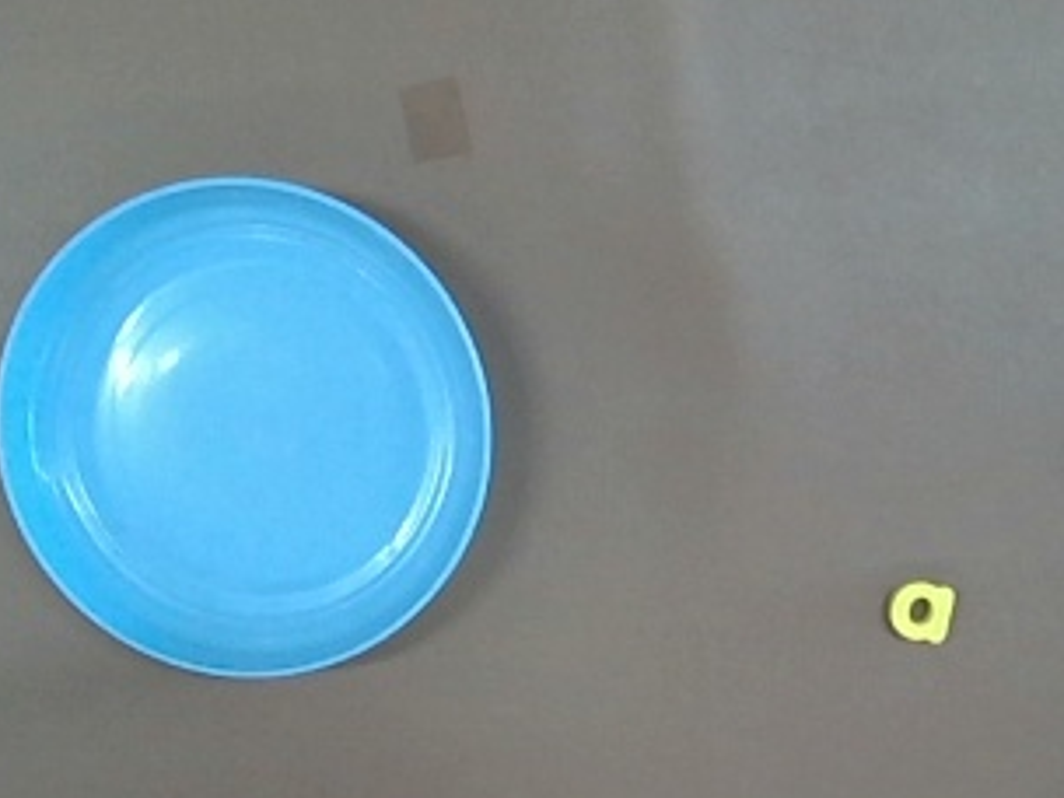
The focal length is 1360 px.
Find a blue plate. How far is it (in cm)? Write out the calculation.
Location: (239, 390)
Edges: (243, 180), (243, 677)
Apparent size = 677 - 180 = 497 px
Actual size ~ 19.9 cm
Depth = focal length * actual size / apparent size = 1360 * 19.9 / 497 = 54.5 cm
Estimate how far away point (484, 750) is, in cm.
58.5
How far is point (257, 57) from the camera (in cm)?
53.7
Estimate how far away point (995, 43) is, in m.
0.54
